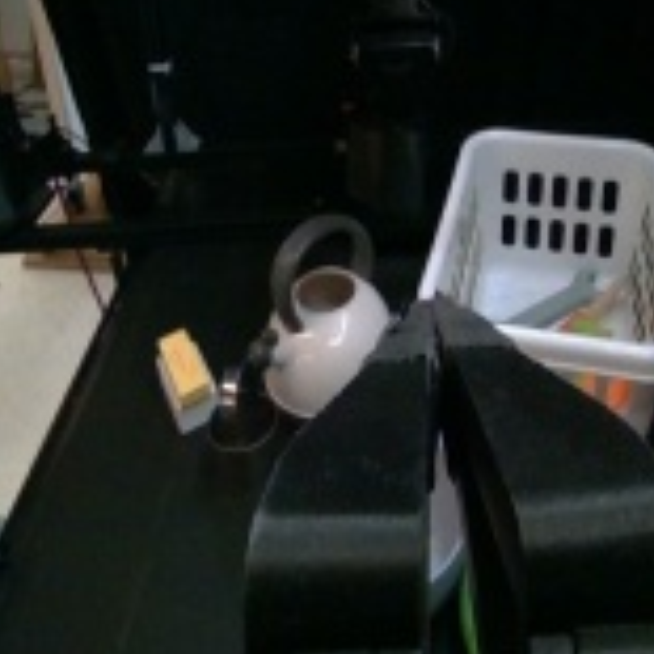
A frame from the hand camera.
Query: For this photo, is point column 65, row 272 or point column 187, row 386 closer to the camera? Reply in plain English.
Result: Point column 187, row 386 is the nearer one.
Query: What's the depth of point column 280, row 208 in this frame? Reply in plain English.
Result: I'd say 32.2 inches.
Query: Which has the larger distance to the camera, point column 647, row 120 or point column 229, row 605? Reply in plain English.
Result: I think point column 647, row 120.
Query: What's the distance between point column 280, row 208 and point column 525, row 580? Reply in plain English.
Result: Roughly 30.0 inches in a straight line.
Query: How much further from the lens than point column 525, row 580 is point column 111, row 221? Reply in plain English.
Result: 29.2 inches more distance.
